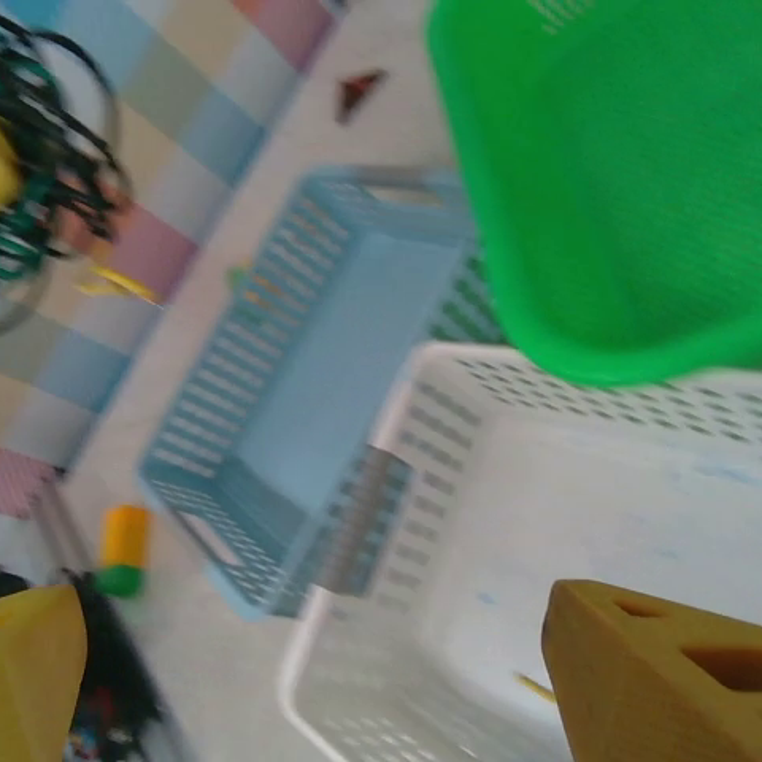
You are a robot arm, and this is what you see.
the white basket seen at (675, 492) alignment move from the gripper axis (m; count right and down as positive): [0.181, 0.110]
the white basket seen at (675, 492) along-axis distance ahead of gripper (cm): 18.2
